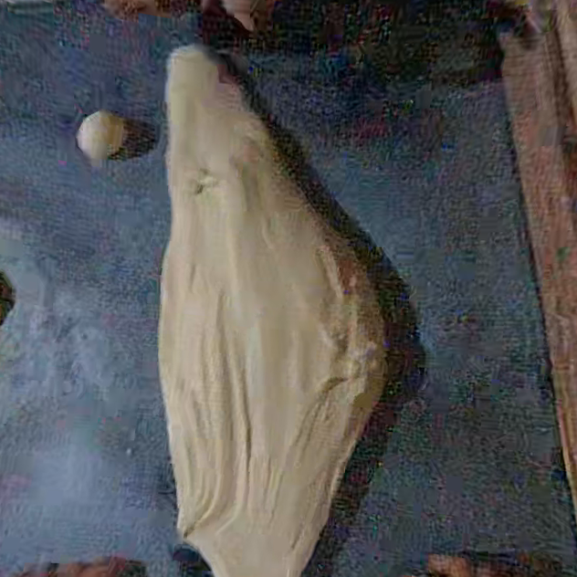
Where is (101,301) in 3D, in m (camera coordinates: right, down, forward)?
(-0.176, 0.014, 0.509)

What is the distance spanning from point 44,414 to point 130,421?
0.078m

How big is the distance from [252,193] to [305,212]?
50 millimetres

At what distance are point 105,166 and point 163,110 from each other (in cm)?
7.9

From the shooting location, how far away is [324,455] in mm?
445

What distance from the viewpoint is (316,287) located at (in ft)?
1.535

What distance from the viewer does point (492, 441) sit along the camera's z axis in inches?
18.89

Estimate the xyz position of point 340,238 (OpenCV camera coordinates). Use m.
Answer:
(0.044, -0.041, 0.499)

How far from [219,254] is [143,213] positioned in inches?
4.08

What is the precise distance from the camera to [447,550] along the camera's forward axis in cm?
44.8

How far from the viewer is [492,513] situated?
0.452m

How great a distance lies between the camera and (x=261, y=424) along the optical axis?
44.8 centimetres

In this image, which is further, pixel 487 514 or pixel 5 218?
pixel 5 218

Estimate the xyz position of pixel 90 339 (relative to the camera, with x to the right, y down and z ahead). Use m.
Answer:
(-0.185, 0.049, 0.500)

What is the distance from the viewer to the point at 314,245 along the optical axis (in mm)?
486

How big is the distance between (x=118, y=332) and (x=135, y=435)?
3.83 inches

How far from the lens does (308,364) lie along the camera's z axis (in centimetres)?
45.2

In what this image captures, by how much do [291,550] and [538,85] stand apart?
1.490 ft

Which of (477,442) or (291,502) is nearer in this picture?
(291,502)

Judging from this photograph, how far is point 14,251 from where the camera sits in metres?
0.514
